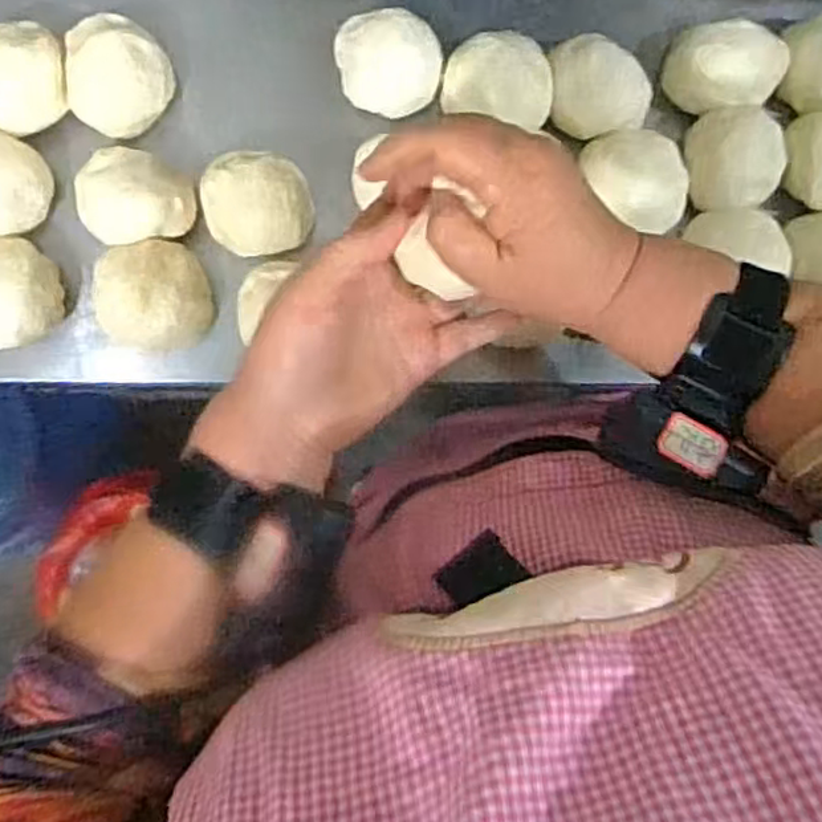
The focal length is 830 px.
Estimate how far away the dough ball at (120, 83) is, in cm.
53.7
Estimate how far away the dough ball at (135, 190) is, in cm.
53.8
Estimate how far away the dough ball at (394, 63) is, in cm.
54.7
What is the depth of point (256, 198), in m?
0.518
